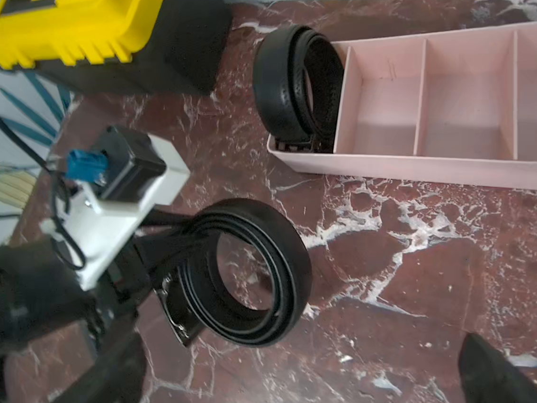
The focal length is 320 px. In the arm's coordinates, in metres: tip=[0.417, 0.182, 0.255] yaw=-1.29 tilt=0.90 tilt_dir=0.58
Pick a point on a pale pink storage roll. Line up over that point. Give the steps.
Pale pink storage roll: pixel (443, 172)
Spot straight below the gripper: (387, 320)
Error right in the picture ~ 0.064 m
Error up in the picture ~ 0.119 m
Picture right, in the arm's axes = (cos(yaw), sin(yaw)) = (cos(-1.29), sin(-1.29)) = (0.277, -0.961)
Picture up, in the arm's axes = (-sin(yaw), cos(yaw)) = (0.961, 0.277)
Move = error right * picture right + error up * picture up = 0.064 * (0.277, -0.961) + 0.119 * (0.961, 0.277) = (0.132, -0.029) m
Target = tip + move = (0.417, 0.182) + (0.132, -0.029) = (0.549, 0.153) m
Distance to move = sqrt(0.132**2 + (-0.029)**2) = 0.135 m
Lined up before the move (within 0.02 m)? 0.135 >= 0.02, so no
